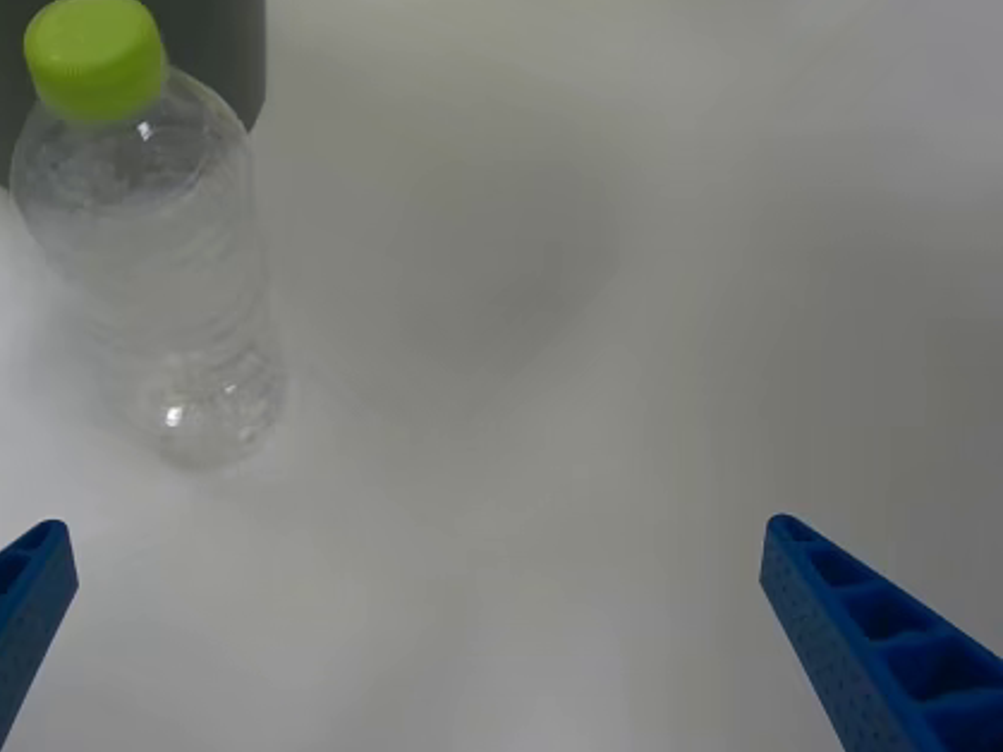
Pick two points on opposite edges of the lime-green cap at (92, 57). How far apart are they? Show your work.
Real size ≈ 3.1 cm
Edges: (31, 78), (158, 35)
Size in the image = √((158 - 31)² + (78 - 35)²) = 134 px
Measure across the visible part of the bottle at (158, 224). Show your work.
Real size ≈ 6.0 cm
Edges: (59, 275), (249, 178)
Size in the image = √((249 - 59)² + (275 - 178)²) = 213 px
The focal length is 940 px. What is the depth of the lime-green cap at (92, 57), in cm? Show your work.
Distance from the camera = focal length × real size / size in the image = 940 × 3.1 / 134 = 21.7 cm
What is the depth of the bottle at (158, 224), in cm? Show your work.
Distance from the camera = focal length × real size / size in the image = 940 × 6.0 / 213 = 26.5 cm
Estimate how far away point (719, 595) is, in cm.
35.7
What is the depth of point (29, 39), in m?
0.220
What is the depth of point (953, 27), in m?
0.537
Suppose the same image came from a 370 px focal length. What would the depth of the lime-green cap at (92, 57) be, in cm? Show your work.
Distance from the camera = focal length × real size / size in the image = 370 × 3.1 / 134 = 8.6 cm
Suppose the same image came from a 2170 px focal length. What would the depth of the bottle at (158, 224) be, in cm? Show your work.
Distance from the camera = focal length × real size / size in the image = 2170 × 6.0 / 213 = 61.1 cm
